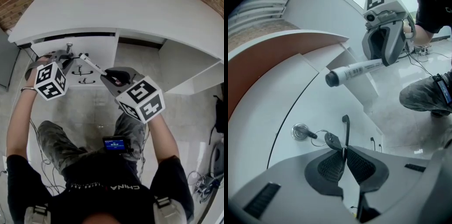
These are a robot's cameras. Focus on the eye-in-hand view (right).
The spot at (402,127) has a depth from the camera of 16 inches.
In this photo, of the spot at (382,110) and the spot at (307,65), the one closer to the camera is the spot at (307,65).
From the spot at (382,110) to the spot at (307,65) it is 29 inches.
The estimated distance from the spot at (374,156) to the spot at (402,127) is 24 inches.
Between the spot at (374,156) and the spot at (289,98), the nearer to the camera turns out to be the spot at (374,156).
